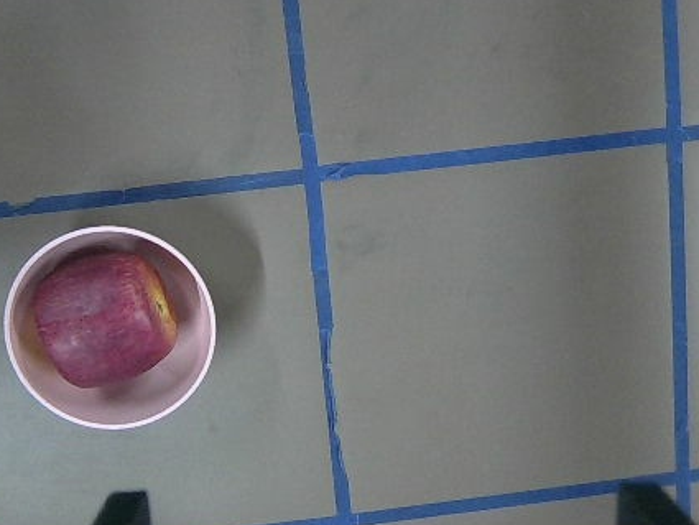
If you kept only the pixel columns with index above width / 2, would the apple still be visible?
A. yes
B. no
B
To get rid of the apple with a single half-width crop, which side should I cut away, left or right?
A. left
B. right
A
